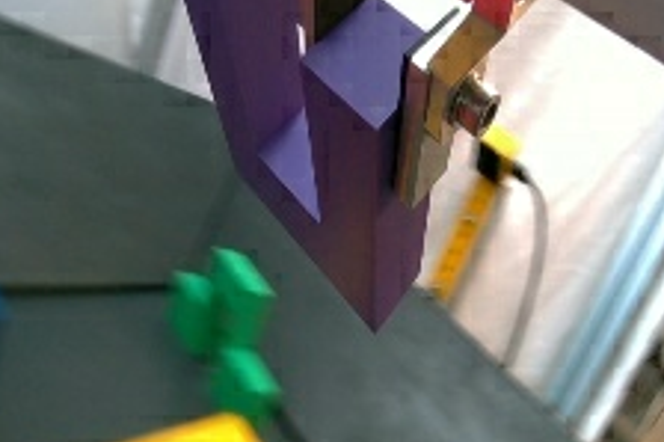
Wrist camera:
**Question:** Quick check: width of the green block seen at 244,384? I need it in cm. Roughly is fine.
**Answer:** 7 centimeters

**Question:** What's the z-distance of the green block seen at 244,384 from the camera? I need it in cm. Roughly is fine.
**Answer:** 45 centimeters

